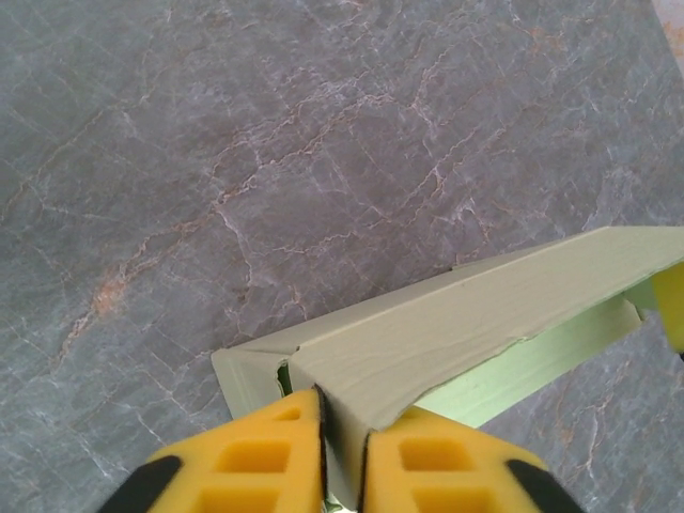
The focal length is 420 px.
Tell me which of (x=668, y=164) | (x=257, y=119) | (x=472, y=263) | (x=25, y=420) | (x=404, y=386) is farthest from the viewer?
(x=668, y=164)

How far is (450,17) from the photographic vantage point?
30.0cm

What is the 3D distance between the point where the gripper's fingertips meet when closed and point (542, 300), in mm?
63

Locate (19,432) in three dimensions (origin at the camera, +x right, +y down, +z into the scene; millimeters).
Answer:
(-121, 67, 159)

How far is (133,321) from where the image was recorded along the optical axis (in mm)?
182

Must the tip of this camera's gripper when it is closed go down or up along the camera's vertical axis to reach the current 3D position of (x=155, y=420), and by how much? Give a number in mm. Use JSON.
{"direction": "down", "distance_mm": 35}

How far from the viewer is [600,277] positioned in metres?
0.12

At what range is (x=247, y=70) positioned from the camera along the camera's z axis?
0.23 meters

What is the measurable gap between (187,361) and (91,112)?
0.12 m

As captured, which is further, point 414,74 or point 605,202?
point 605,202

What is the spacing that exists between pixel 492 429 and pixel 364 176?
0.554 ft

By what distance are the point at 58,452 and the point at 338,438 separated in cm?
14.2

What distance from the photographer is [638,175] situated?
366 mm

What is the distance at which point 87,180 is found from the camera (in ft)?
0.60

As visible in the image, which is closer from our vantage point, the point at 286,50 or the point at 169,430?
the point at 169,430

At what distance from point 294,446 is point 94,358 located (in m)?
0.14

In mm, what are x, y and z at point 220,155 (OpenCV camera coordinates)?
(-58, -51, 211)

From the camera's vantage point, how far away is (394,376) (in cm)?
8.6

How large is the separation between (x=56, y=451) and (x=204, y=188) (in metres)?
0.13

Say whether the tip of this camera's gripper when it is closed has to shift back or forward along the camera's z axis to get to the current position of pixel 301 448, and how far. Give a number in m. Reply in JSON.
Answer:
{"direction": "back", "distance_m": 0.027}

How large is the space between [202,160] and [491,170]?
19.2 centimetres

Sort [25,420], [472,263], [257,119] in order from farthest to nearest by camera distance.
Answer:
[472,263] > [257,119] > [25,420]

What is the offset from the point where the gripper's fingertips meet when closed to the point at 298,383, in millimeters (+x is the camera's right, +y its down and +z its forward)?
(-10, -5, 4)

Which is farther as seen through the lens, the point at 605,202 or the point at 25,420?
the point at 605,202

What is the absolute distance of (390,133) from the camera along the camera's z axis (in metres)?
0.26

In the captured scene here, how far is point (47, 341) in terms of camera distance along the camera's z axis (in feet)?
0.55

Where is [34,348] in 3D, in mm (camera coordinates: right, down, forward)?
(-120, 36, 165)
